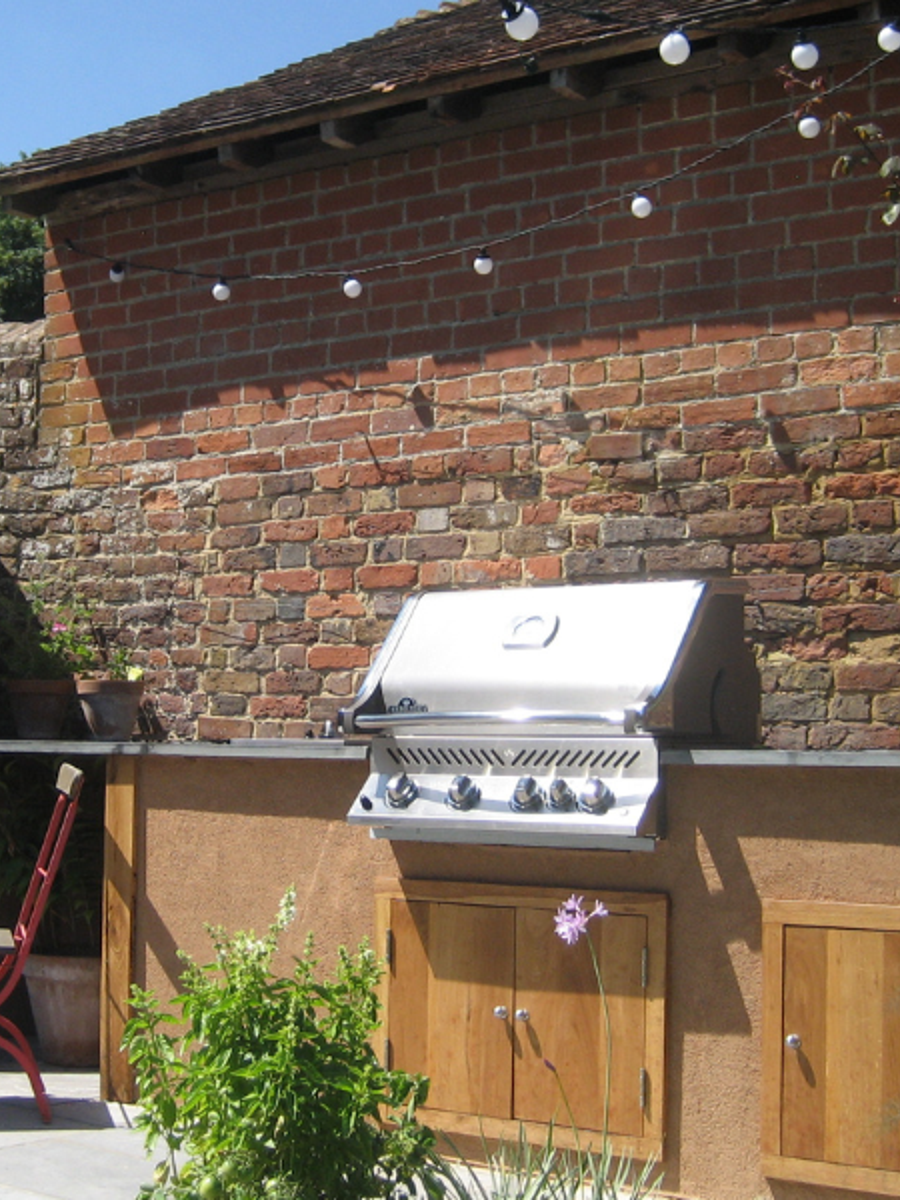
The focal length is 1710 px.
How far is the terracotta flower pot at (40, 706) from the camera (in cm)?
786.3
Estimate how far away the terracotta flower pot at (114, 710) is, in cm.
761.3
